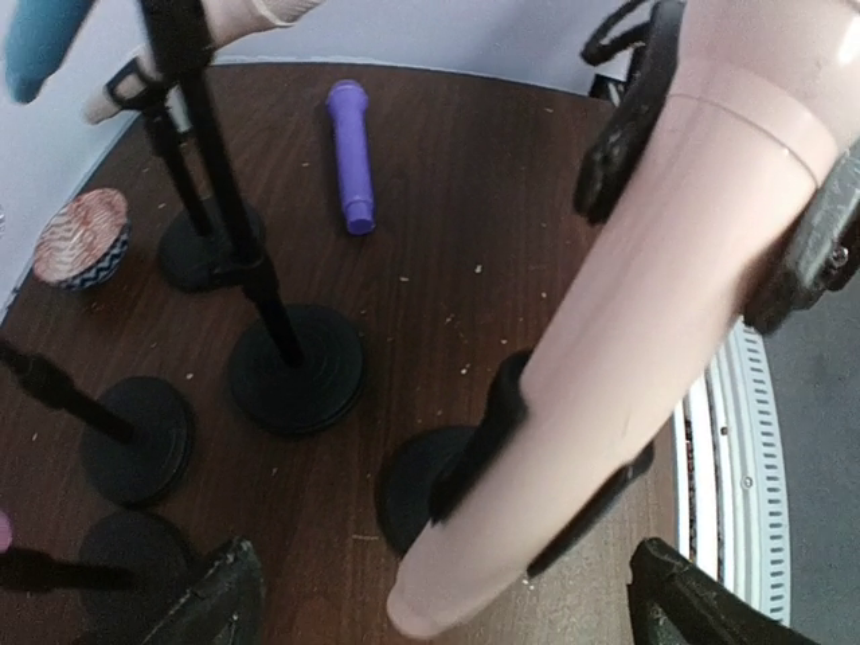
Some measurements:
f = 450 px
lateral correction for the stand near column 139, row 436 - Left
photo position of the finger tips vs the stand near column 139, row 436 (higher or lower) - Lower
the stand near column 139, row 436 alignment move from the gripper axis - 23.8 cm left, then 10.4 cm down
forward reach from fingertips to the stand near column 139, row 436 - 16.9 cm
